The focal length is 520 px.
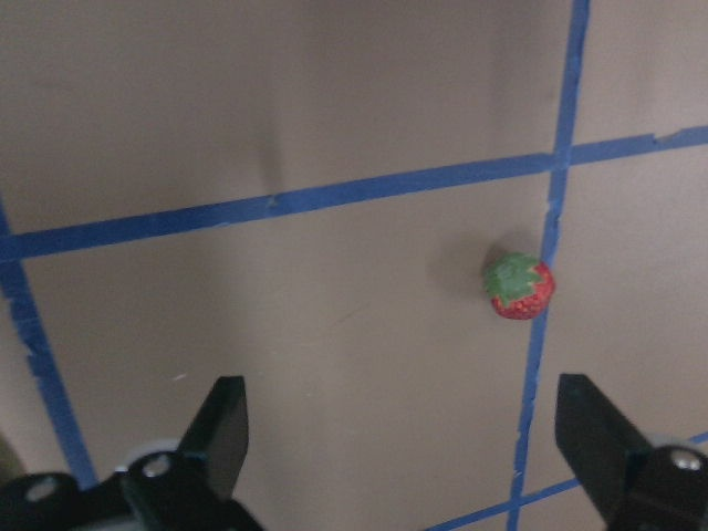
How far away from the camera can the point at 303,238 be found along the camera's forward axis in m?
0.22

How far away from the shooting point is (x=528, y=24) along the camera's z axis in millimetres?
213

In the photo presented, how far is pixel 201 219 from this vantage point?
20.5 centimetres

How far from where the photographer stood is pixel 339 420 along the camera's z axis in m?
0.27

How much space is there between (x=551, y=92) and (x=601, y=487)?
0.17 meters

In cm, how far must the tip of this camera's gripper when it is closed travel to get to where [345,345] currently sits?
9.4

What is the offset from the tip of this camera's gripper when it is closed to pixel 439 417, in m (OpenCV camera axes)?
(0.032, 0.048, 0.133)

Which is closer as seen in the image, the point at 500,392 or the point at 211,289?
the point at 211,289

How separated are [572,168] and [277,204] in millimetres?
143

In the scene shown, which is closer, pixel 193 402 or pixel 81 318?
pixel 81 318

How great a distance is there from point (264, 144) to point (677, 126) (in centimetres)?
20.5

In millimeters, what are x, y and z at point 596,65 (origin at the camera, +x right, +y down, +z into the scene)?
(105, -89, 231)

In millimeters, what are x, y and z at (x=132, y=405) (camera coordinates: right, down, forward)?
(-102, 63, 230)

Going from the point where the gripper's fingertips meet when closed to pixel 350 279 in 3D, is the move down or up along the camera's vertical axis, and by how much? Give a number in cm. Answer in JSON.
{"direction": "up", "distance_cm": 3.2}

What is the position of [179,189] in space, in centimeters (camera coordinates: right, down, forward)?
(-7.0, -2.8, 19.8)

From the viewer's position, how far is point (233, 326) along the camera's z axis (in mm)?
229

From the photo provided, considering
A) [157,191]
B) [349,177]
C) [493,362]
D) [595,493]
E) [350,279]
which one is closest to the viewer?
[595,493]

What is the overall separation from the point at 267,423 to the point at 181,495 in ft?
0.56

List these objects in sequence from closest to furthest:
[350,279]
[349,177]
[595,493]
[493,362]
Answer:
[595,493] → [349,177] → [350,279] → [493,362]

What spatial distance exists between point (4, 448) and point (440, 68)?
243mm

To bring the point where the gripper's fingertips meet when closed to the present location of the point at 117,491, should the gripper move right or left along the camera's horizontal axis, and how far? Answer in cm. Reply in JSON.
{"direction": "left", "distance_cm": 5.6}

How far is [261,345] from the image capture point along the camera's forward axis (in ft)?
0.78

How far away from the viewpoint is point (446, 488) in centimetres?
32.0

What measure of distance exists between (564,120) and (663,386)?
0.703 ft

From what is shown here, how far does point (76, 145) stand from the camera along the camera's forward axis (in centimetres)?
18.1

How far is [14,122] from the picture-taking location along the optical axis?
17.3 cm

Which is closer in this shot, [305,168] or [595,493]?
[595,493]
